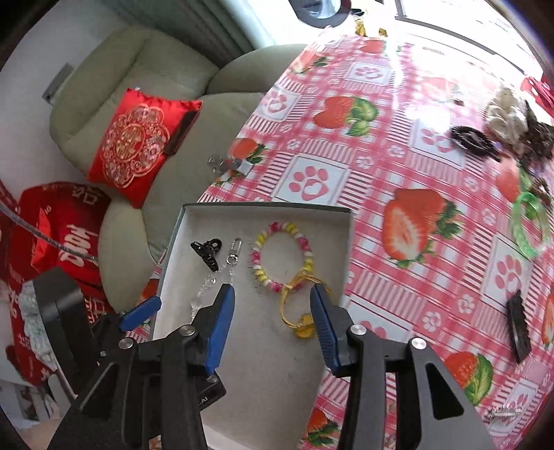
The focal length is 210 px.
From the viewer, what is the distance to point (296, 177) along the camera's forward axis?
244mm

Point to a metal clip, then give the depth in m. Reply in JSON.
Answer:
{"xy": [229, 166], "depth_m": 0.300}

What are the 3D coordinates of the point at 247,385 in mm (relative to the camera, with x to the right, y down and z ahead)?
(-25, 159, 185)

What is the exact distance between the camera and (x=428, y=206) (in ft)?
0.553

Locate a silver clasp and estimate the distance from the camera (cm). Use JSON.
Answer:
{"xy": [232, 259], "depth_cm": 23.9}

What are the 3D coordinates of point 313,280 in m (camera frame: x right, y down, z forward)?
(0.039, 0.041, 0.190)

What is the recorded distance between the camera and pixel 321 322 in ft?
0.301

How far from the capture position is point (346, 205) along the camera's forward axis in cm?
20.8

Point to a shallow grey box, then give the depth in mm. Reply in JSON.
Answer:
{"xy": [267, 207], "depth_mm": 212}

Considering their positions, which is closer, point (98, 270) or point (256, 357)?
point (256, 357)

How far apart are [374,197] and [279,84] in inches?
10.07

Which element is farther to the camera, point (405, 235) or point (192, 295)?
point (192, 295)

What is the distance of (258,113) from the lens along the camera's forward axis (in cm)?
29.8

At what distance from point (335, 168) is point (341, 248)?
0.315 feet

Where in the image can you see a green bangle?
[532, 225]

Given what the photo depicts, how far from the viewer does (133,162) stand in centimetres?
57.2

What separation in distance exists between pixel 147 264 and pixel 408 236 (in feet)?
1.778

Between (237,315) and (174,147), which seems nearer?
(237,315)

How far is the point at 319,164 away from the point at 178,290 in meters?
0.239

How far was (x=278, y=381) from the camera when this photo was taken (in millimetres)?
175

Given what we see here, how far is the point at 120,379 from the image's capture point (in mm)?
46

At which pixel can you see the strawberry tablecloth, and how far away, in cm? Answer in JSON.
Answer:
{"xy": [398, 166], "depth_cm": 19.3}

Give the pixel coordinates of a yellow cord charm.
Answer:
(298, 318)
